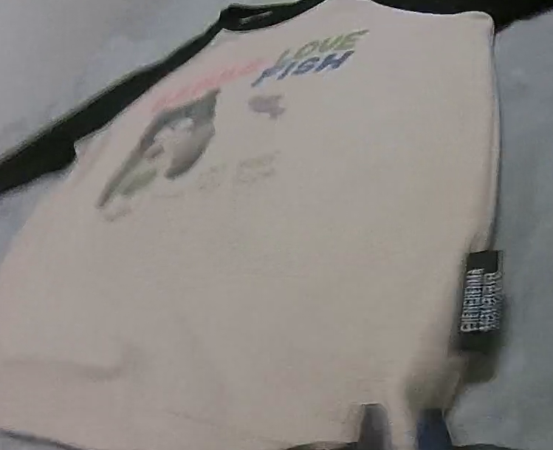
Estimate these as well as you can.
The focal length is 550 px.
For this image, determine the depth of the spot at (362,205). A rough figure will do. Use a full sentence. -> The spot at (362,205) sits 23 cm from the camera.
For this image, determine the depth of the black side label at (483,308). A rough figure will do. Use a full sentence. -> The black side label at (483,308) sits 16 cm from the camera.
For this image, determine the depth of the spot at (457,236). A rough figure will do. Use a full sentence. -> The spot at (457,236) sits 19 cm from the camera.
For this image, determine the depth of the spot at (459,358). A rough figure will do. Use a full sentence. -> The spot at (459,358) sits 16 cm from the camera.
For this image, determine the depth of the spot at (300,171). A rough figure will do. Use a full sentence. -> The spot at (300,171) sits 27 cm from the camera.
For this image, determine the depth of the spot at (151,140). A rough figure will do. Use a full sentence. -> The spot at (151,140) sits 42 cm from the camera.
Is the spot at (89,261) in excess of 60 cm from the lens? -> No.
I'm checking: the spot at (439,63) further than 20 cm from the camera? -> Yes.
